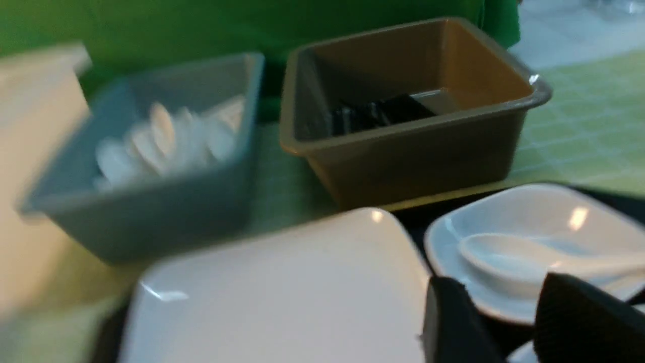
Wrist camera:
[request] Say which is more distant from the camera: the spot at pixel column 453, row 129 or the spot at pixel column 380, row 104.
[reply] the spot at pixel column 380, row 104
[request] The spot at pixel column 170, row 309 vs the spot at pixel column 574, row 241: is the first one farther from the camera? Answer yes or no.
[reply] yes
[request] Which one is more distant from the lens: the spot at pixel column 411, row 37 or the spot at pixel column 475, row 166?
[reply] the spot at pixel column 411, row 37
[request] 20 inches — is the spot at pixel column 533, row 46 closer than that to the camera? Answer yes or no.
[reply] no
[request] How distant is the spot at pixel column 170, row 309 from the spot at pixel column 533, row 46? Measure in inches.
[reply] approximately 21.5 inches
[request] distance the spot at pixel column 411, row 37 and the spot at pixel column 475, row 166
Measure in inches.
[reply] approximately 8.9 inches
